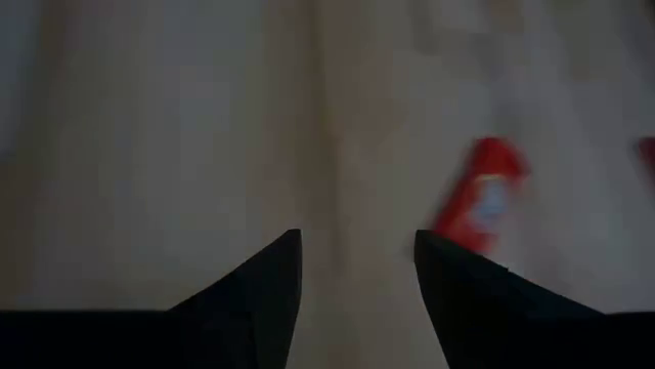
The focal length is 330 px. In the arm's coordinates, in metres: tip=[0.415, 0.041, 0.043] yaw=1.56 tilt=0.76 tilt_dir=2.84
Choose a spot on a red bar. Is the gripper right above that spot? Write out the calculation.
Red bar: at (479, 200)
Where the gripper would land: (322, 264)
Error right in the picture: about 0.088 m
Error up in the picture: about 0.037 m
Picture right, in the arm's axes = (cos(yaw), sin(yaw)) = (cos(1.56), sin(1.56)) = (0.011, 1.000)
Picture up, in the arm's axes = (-sin(yaw), cos(yaw)) = (-1.000, 0.011)
Move = error right * picture right + error up * picture up = 0.088 * (0.011, 1.000) + 0.037 * (-1.000, 0.011) = (-0.036, 0.088) m
Target = tip + move = (0.415, 0.041) + (-0.036, 0.088) = (0.379, 0.129) m
Distance to move = sqrt((-0.036)^2 + 0.088^2) = 0.095 m
Lined up (within 0.02 m)? 0.095 >= 0.02, so no
